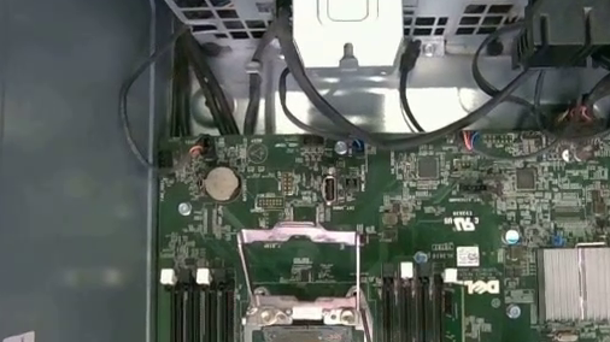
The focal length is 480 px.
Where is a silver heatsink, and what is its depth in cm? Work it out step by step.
Position in the image: (580, 279)
Opposite edges: (580, 248), (580, 319)
Size in pixels = 319 - 248 = 71 px
Real size ≈ 4.0 cm
Distance = focal length * real size / size in pixels = 480 * 4.0 / 71 = 27.0 cm
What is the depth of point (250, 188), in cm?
28.8
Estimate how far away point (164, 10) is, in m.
0.294
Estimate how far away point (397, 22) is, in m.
0.209
